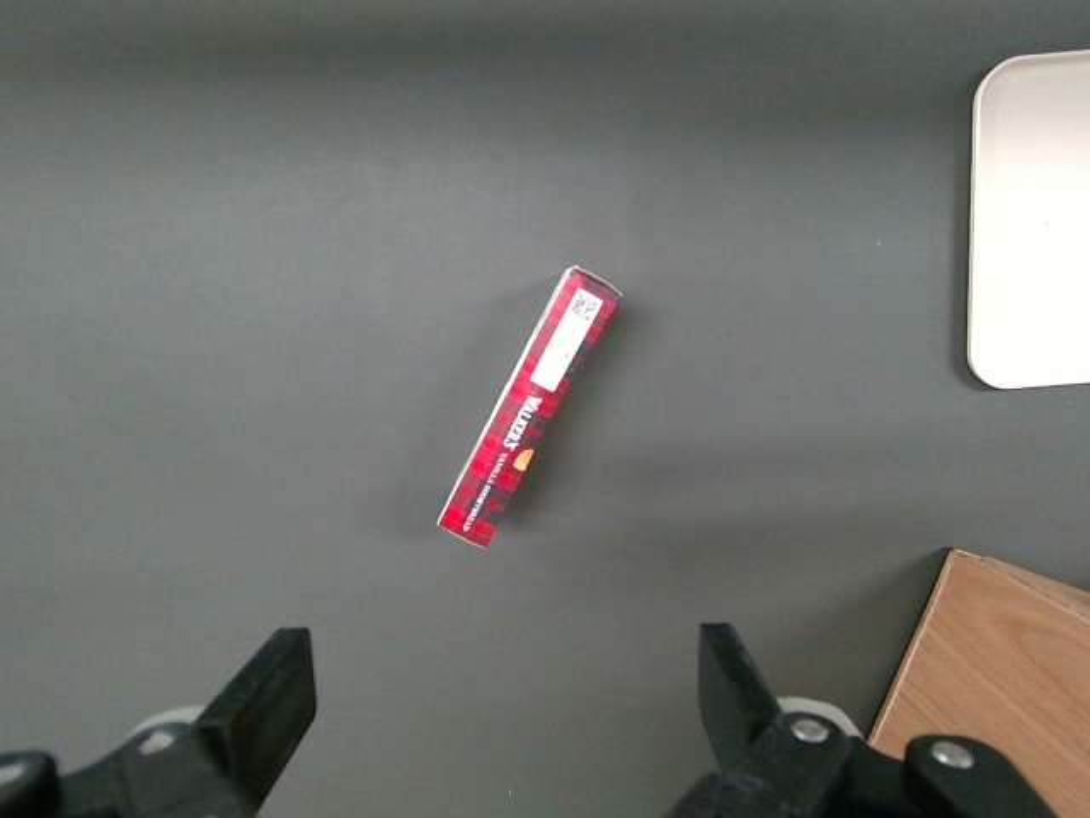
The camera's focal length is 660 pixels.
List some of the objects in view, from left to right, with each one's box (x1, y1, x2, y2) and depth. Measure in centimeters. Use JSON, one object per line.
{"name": "red plaid Walkers box", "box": [438, 268, 620, 547], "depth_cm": 46.2}
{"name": "white plastic tray", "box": [967, 51, 1090, 389], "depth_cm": 55.7}

